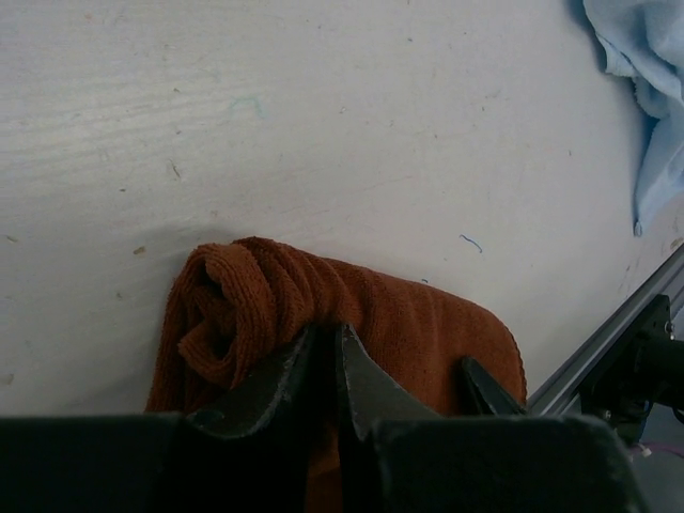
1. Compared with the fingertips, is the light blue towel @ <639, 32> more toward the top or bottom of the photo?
top
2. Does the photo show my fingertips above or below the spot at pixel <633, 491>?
above
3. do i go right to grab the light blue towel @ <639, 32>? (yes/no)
yes
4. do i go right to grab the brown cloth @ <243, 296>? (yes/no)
no
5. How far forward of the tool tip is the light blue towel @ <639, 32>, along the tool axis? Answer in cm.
25.4 cm
